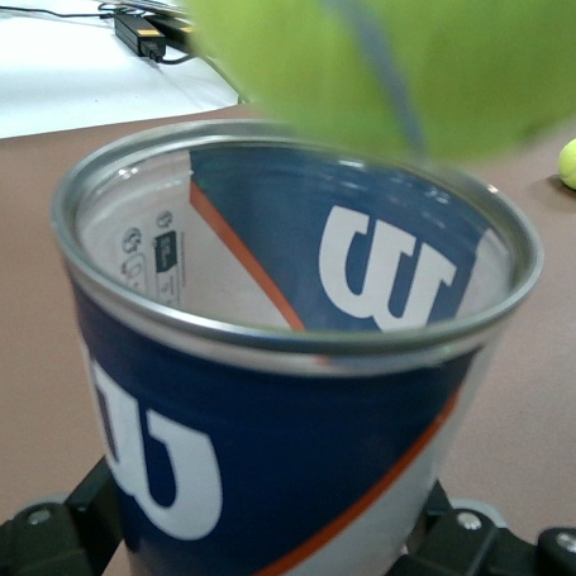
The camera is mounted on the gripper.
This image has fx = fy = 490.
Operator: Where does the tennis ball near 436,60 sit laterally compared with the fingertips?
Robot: right 39 mm
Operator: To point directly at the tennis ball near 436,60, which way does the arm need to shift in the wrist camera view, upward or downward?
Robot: up
